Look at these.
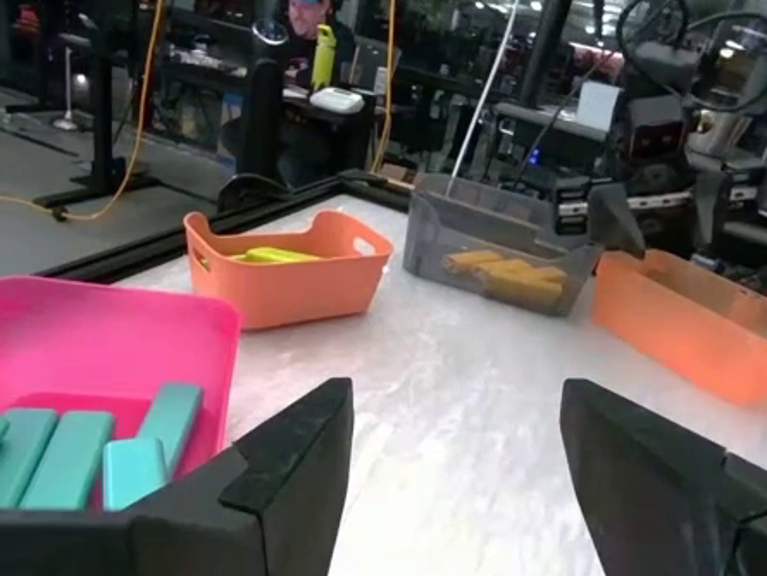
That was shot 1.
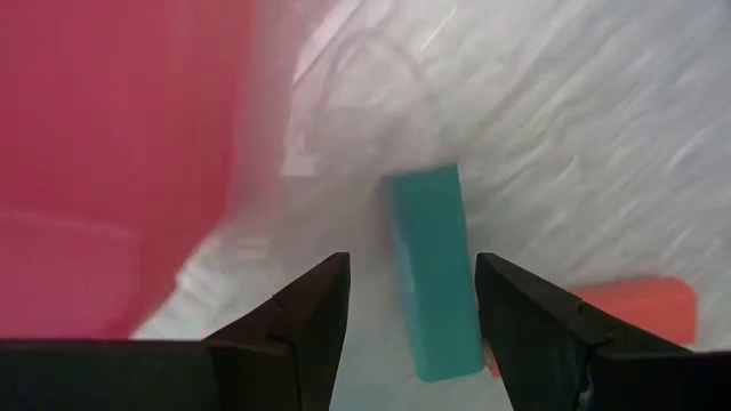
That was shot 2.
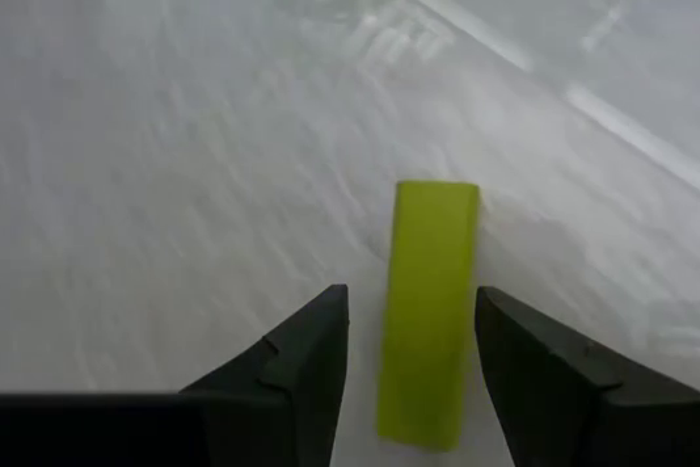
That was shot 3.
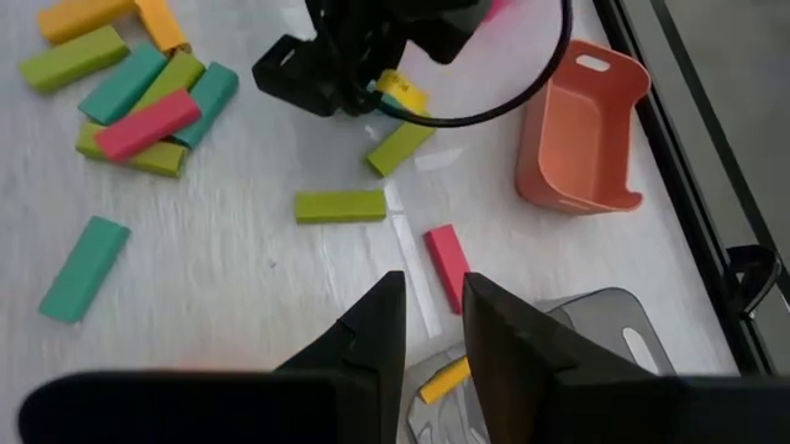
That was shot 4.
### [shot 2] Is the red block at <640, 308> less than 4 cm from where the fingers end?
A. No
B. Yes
A

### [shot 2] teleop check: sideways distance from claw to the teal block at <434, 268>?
1.2 cm to the right

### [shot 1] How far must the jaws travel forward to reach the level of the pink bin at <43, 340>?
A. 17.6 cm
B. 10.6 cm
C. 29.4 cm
A

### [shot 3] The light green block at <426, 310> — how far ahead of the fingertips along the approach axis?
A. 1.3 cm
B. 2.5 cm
A

